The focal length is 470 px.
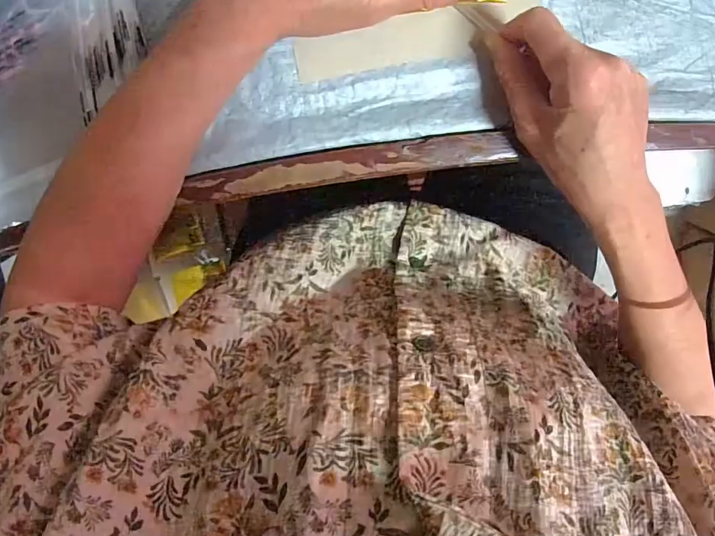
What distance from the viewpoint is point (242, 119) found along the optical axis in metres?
0.290

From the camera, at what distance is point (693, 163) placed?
823 millimetres

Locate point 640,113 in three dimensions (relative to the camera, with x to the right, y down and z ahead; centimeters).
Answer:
(16.1, -9.0, 22.5)

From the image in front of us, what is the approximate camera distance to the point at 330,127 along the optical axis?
28.7 cm

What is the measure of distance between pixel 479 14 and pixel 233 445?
0.283 m

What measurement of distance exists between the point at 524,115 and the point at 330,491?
22.2cm

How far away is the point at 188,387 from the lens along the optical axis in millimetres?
222

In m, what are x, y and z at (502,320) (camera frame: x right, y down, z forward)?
(0.095, 0.034, 0.297)

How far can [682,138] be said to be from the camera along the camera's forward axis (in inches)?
10.69

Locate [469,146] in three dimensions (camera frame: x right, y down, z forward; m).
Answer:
(0.071, -0.077, 0.286)

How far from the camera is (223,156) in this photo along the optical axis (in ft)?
0.965

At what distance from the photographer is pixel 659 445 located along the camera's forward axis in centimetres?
24.6

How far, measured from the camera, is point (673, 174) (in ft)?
2.815

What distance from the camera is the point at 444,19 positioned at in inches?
10.61
